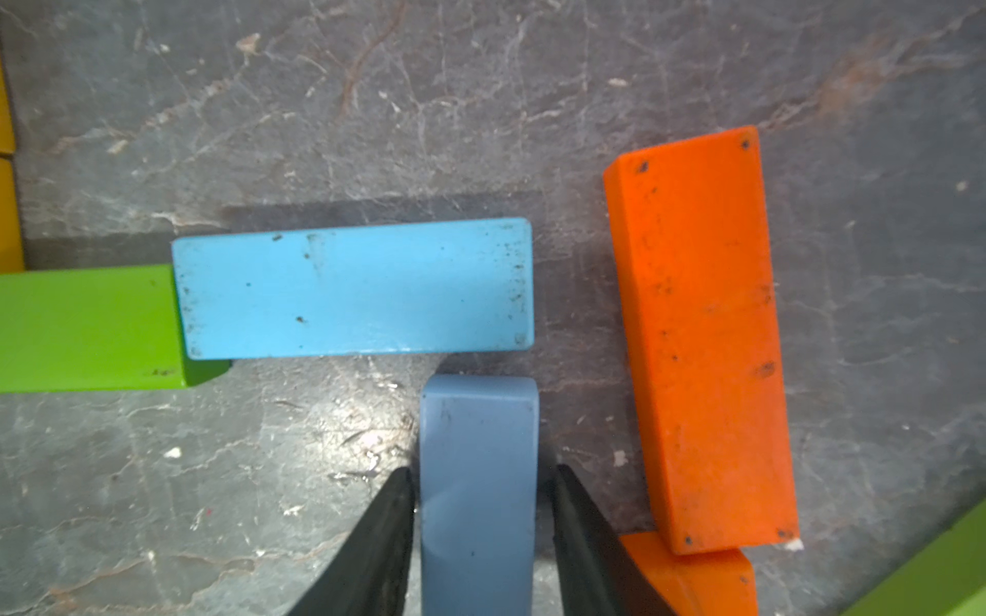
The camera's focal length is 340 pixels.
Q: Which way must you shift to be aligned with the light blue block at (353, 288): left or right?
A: Left
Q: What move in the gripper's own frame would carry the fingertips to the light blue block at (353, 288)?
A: Left: 3.3 centimetres, up: 5.2 centimetres and forward: 1.3 centimetres
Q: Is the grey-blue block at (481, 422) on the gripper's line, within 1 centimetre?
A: No
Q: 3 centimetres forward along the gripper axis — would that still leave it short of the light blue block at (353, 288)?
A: No
